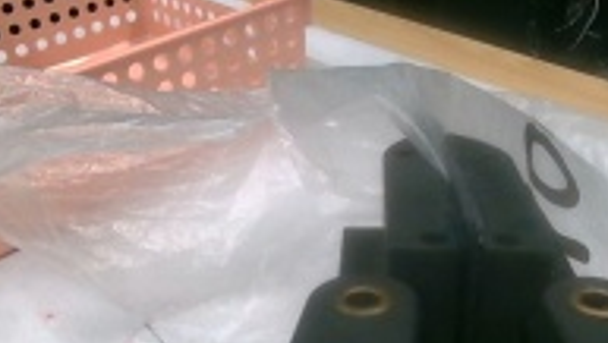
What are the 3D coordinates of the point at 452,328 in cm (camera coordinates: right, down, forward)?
(1.8, 1.9, 8.1)

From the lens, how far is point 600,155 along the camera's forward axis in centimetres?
36.3

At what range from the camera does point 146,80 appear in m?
0.370

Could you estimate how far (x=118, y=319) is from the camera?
12.15 inches

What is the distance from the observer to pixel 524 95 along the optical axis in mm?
482

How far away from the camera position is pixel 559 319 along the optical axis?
0.222 feet

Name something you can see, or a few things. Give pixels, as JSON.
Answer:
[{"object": "plastic bag", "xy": [190, 187]}]

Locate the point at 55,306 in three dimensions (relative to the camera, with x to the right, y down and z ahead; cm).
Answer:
(-10.9, 6.0, 32.0)

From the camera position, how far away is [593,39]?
1.810 m

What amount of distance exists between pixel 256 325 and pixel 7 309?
0.114 m

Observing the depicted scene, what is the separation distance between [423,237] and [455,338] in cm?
1.3

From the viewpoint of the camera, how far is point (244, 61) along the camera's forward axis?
40.9 cm

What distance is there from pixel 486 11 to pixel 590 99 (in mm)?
1201

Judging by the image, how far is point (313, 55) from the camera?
1.758 feet
